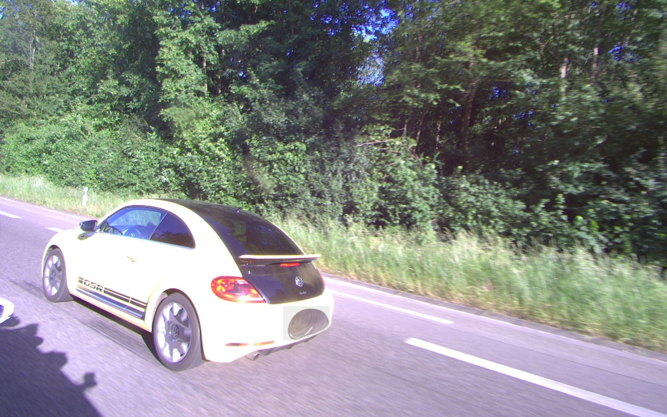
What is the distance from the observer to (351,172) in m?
12.7

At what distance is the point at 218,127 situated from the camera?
16.6 m

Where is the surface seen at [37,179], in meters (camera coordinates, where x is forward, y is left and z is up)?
(23.90, 20.75, 2.57)

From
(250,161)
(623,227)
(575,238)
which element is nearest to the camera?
(623,227)

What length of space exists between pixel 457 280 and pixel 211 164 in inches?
494

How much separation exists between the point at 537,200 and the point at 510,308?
5.09 metres

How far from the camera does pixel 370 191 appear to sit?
12298 mm

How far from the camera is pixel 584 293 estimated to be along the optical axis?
6.67 m

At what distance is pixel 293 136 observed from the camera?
1335 cm

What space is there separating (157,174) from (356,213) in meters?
12.6

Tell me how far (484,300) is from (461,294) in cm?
48

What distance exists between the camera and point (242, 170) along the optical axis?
48.2 feet

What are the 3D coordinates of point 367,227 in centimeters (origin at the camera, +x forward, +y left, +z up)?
(1286, -123, -33)

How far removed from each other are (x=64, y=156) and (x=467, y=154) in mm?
25833

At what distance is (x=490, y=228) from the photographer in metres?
10.3

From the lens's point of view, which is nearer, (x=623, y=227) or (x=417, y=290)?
(x=417, y=290)

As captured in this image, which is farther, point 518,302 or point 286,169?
point 286,169

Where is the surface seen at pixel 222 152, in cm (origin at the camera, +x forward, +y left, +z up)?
(1593, 521, 294)

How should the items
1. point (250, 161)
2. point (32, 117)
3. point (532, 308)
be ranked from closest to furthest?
point (532, 308) → point (250, 161) → point (32, 117)

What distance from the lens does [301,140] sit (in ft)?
43.0

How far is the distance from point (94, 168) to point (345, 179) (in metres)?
19.1

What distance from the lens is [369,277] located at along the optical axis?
8.61m

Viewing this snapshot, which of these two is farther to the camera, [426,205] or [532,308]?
[426,205]
